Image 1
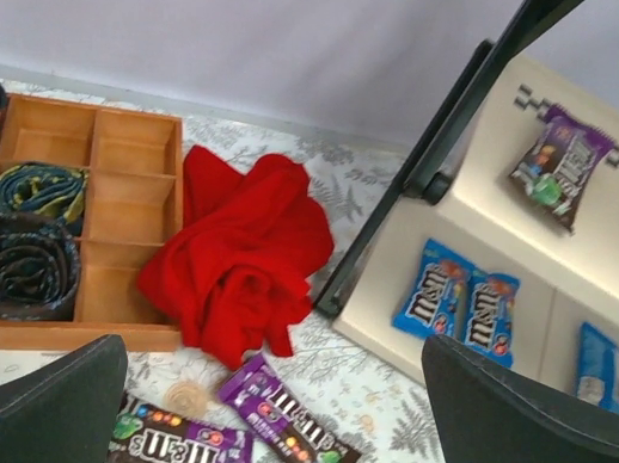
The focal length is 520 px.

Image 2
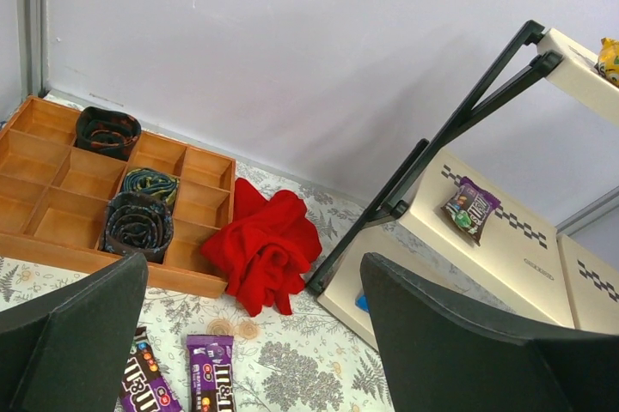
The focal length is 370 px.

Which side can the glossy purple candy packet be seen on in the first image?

left

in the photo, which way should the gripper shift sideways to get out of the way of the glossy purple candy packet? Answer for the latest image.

right

